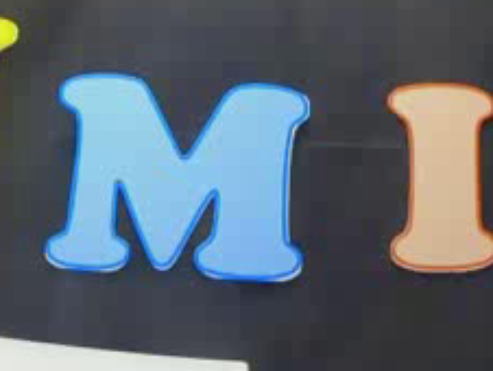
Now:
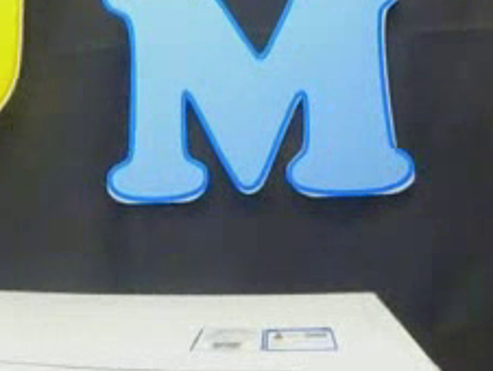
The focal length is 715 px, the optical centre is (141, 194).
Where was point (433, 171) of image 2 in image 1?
[317, 265]
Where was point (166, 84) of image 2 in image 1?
[104, 172]
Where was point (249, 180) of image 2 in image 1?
[162, 259]
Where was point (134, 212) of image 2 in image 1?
[64, 276]
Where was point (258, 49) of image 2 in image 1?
[183, 150]
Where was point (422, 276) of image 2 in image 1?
[299, 350]
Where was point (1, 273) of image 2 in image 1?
out of view
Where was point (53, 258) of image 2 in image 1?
out of view
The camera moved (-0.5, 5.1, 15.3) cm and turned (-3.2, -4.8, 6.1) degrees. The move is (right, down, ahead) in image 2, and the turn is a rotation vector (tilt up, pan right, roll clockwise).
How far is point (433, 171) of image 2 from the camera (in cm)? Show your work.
Match in image 1: (317, 265)
Lens distortion: too large to triangulate
Estimated depth ≈ 68.7 cm
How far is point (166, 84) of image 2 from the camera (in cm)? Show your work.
Match in image 1: (104, 172)
Lens distortion: too large to triangulate
Estimated depth ≈ 74.8 cm
